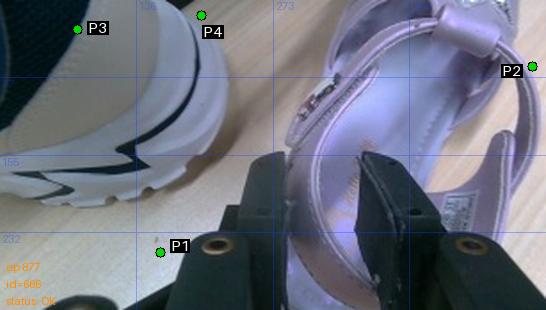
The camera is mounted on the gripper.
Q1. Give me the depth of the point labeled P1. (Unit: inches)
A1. It's about 5.8 inches away.

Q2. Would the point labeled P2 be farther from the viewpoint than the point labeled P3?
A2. Yes.

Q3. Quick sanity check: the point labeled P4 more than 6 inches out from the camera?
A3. Yes.

